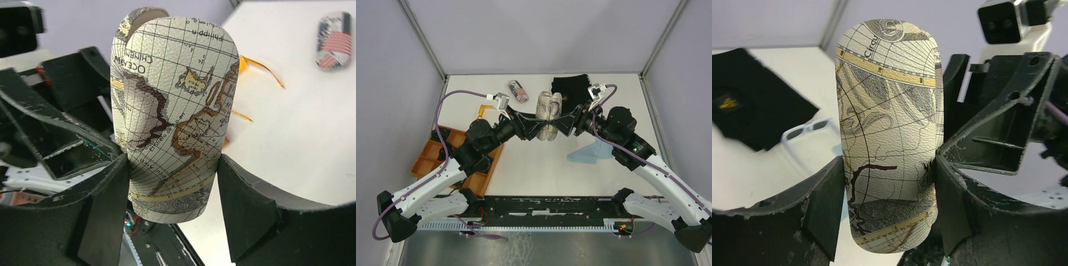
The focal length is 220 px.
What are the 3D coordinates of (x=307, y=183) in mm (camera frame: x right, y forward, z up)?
(240, 399, -92)

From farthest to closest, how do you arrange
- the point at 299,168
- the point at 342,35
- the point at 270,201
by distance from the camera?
the point at 342,35
the point at 299,168
the point at 270,201

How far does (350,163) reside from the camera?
37.4 centimetres

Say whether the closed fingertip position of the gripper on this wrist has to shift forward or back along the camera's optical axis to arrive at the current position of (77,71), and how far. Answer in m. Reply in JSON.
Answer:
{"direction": "forward", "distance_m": 0.069}

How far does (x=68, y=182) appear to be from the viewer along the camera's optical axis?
1.639ft

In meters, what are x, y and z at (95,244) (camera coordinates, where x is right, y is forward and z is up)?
(-0.029, 0.076, -0.039)

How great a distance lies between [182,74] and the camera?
10.2 centimetres

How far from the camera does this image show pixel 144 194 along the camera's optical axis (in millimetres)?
146

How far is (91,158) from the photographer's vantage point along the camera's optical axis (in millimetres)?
174

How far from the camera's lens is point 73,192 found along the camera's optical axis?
0.274 ft

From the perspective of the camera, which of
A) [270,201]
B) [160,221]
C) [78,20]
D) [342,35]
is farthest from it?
[78,20]

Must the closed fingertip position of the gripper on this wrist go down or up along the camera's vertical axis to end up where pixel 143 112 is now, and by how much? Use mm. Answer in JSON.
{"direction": "up", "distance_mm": 28}

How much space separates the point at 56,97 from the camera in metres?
0.203

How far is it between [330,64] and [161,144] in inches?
19.42

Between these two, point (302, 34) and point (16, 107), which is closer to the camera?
point (16, 107)

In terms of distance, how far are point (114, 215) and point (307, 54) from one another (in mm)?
601

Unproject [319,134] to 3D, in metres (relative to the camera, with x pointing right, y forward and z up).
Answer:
(0.281, 0.426, -0.001)

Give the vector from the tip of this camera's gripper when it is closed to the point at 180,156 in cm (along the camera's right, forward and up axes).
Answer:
(0.3, -2.3, 0.4)

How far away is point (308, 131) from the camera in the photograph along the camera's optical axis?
441mm

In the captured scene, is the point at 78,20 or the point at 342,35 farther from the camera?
the point at 78,20

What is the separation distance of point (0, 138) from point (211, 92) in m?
0.272

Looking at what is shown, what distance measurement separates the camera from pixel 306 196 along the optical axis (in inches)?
15.35

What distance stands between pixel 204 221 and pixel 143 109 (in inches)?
17.02

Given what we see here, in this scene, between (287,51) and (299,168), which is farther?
(287,51)

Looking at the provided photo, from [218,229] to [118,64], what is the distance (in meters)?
0.434

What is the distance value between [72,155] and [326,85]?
512 millimetres

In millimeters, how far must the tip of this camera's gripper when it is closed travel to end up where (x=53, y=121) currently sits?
95
